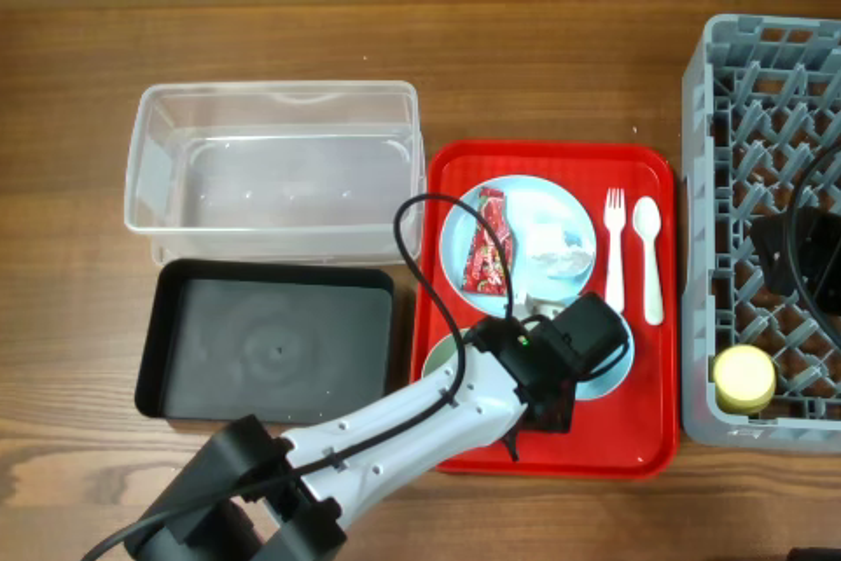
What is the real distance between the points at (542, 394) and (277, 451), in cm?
19.9
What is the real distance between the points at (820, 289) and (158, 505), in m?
0.447
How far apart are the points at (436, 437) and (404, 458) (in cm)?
2.8
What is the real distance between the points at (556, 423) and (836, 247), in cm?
31.4
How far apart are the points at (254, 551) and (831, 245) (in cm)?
42.5
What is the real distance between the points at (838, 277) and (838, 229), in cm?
3.4
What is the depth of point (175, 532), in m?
0.440
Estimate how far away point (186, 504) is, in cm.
43.8
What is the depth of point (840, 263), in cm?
55.8
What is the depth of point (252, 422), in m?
0.443
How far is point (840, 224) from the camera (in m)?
0.554
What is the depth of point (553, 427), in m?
0.757
